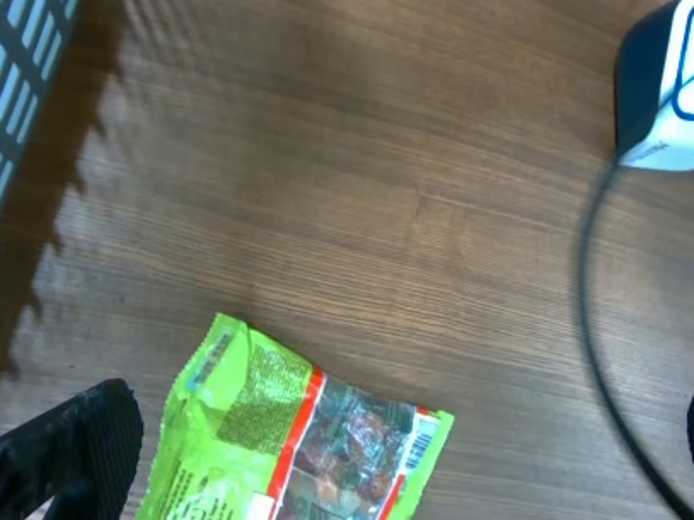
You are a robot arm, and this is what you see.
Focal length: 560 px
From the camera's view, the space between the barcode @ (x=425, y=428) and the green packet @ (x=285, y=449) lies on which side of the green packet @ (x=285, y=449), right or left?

Right

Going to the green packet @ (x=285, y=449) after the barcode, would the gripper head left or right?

Left

